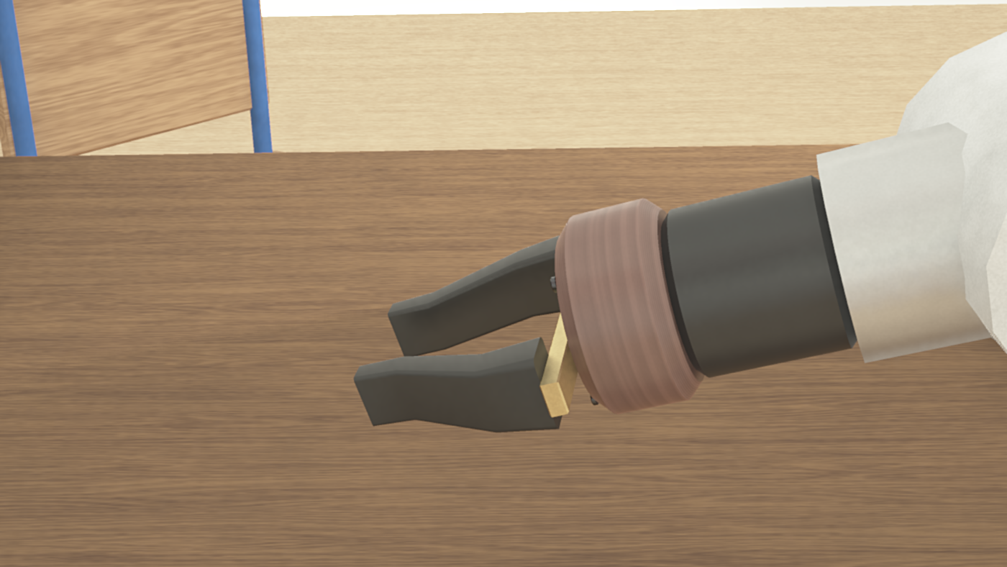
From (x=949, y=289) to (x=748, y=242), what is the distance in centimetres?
5.9

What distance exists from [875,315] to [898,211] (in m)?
0.031

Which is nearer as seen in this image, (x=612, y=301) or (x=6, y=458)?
(x=612, y=301)

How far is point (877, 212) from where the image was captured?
0.384 m

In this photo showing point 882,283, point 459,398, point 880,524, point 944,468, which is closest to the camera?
point 882,283

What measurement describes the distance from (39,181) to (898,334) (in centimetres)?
101.2

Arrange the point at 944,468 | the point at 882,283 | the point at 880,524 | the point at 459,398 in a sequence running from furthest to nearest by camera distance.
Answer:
1. the point at 944,468
2. the point at 880,524
3. the point at 459,398
4. the point at 882,283

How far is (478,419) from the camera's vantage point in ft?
1.353

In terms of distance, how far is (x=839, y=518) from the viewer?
0.685 m

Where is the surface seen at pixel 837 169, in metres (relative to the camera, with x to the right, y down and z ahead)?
(0.099, -0.034, 0.397)

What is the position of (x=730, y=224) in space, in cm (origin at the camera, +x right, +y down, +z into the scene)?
(6.9, -1.8, 40.5)

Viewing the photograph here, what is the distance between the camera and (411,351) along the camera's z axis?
0.479 meters

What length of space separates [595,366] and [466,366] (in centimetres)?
4.0

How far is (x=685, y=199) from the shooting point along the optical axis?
1.154m

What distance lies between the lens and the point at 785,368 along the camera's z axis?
0.847m

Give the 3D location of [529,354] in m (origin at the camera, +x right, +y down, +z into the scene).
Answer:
(0.008, 0.021, 0.400)

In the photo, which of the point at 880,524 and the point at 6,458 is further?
the point at 6,458

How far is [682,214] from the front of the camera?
16.45 inches

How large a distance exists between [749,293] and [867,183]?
4.7 cm

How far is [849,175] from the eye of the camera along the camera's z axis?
1.291 feet

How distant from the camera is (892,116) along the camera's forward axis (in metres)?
3.828

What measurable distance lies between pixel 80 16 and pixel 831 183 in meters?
1.519

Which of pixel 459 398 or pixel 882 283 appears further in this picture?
pixel 459 398
